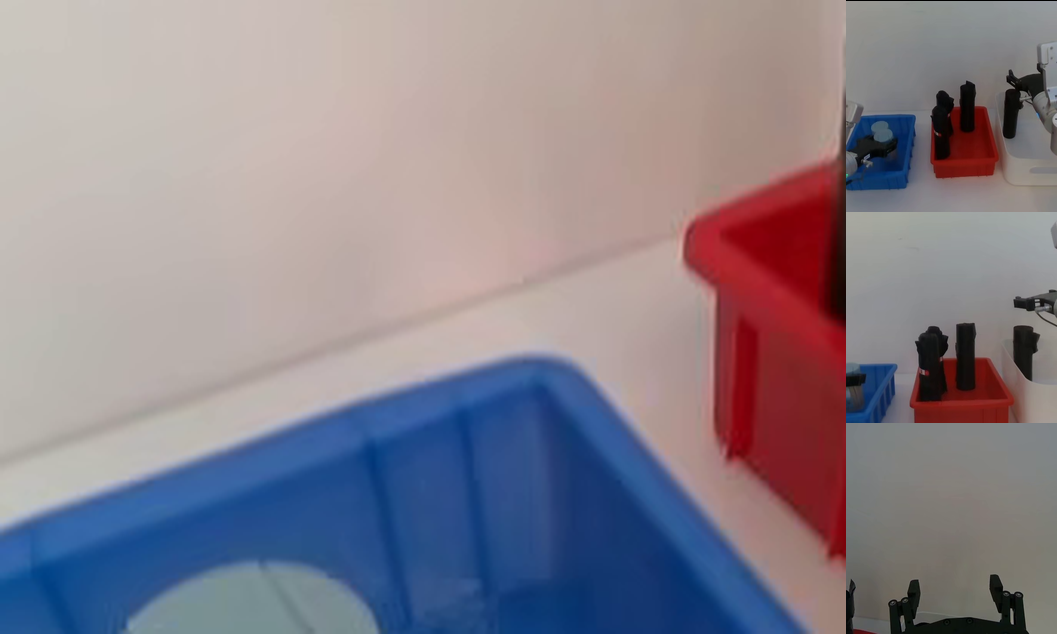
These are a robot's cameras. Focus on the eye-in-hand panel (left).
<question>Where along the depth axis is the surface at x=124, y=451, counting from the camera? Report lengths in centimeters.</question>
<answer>roughly 38.2 centimeters</answer>
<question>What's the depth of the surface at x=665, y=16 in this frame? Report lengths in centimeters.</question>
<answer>roughly 39.9 centimeters</answer>
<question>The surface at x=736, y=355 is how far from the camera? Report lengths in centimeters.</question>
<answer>roughly 32.3 centimeters</answer>
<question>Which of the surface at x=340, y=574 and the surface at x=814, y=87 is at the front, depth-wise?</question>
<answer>the surface at x=340, y=574</answer>
